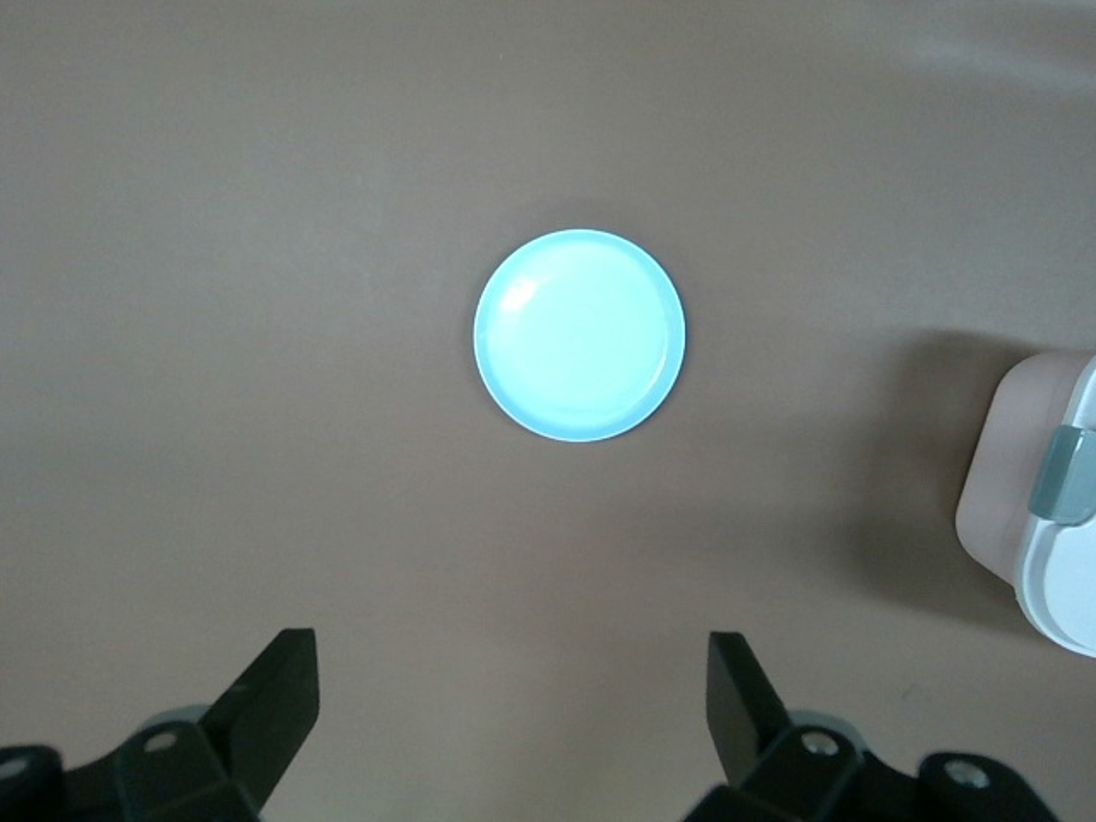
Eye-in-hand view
Does the light blue plate at (579, 321) have a width larger than 30 centimetres? Format: JSON
=> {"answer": false}
